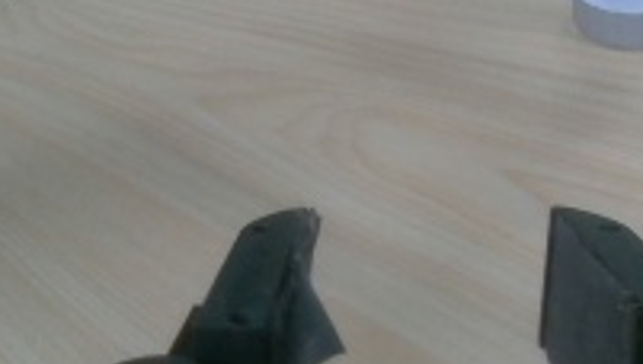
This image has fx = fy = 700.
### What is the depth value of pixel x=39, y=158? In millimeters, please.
341 millimeters.

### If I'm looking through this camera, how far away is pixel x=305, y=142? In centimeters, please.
27.9 centimeters.

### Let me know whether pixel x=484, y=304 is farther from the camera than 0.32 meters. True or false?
False.

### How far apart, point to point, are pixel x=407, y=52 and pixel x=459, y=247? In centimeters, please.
11.4 centimeters.

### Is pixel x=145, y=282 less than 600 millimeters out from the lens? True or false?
True.

